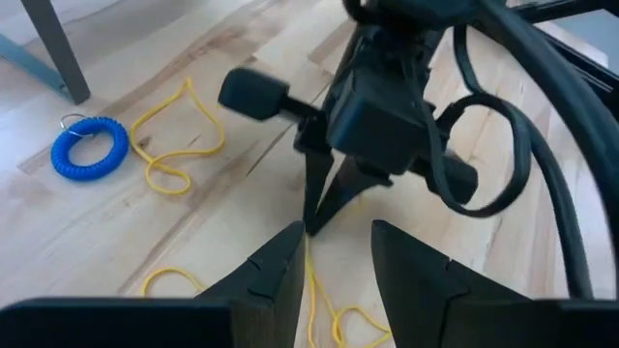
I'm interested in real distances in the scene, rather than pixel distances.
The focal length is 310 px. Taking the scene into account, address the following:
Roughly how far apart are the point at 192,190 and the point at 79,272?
0.089 m

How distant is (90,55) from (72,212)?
157 millimetres

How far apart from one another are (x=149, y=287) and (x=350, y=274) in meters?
0.145

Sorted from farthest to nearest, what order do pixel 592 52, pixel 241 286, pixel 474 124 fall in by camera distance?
pixel 592 52 > pixel 474 124 > pixel 241 286

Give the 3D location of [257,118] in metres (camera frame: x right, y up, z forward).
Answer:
(-0.039, 0.042, 0.222)

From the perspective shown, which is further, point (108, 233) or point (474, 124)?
point (474, 124)

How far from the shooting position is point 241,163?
0.272m

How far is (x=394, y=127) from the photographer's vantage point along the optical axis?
6.38 inches

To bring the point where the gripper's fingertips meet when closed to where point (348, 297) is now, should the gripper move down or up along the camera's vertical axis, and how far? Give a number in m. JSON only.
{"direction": "down", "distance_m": 0.073}

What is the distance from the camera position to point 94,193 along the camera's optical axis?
0.228 metres

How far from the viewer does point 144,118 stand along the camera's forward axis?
10.58 inches

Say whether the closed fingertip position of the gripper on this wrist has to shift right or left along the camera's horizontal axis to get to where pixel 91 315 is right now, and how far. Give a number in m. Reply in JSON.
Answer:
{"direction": "left", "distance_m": 0.035}

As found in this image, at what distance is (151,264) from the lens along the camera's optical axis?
21.6cm

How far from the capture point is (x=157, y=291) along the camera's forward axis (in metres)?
0.208

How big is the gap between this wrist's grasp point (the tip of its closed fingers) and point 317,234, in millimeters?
151

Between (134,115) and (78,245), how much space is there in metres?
0.115

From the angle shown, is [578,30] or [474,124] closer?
[474,124]

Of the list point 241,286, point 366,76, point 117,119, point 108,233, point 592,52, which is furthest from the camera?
point 592,52

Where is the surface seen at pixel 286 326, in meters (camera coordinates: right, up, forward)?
(-0.006, -0.033, 0.070)

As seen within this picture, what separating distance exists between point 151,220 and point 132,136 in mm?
77

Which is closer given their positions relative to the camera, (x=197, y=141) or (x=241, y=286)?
(x=241, y=286)

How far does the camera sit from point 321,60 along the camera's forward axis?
36.6 cm

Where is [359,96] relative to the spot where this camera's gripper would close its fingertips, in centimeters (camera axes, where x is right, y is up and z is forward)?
(1.4, 6.0, 4.8)

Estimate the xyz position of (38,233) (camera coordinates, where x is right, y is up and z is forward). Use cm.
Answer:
(-18.3, -3.7, 20.7)

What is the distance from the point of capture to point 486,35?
49.8 cm

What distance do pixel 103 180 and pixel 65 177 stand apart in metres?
0.025

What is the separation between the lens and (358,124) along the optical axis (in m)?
0.163
